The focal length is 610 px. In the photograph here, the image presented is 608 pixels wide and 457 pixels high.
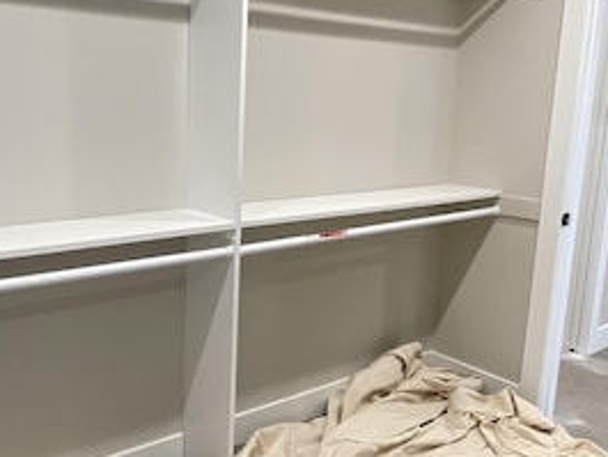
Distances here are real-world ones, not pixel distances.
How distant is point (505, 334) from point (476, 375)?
0.27m

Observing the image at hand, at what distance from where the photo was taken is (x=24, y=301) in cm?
175

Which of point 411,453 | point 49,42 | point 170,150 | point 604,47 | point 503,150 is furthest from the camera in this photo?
point 604,47

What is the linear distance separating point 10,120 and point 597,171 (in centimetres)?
316

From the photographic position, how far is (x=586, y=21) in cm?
263

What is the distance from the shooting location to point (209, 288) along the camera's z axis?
205 centimetres

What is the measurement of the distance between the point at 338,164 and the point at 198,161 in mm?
767

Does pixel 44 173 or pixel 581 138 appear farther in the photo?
pixel 581 138

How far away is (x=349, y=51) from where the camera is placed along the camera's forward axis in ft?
8.37

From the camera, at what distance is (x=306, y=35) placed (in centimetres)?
238

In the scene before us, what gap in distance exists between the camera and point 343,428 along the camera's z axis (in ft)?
8.13

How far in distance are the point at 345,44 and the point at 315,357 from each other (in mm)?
1312

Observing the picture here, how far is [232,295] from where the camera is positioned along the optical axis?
1969 mm

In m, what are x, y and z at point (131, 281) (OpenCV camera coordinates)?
(-0.60, 0.18, 2.00)

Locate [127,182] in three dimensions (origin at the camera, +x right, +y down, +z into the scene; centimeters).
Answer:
(-59, -15, 192)

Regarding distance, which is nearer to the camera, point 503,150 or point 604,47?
point 503,150

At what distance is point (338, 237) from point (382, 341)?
0.95 meters

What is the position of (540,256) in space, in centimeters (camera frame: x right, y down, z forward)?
(93, 11, 284)

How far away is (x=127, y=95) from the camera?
1.87m

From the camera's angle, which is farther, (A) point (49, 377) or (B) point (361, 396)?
(B) point (361, 396)

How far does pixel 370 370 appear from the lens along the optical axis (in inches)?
111

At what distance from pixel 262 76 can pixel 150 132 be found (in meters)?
0.54

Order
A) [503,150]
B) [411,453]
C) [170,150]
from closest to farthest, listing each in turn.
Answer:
1. [170,150]
2. [411,453]
3. [503,150]
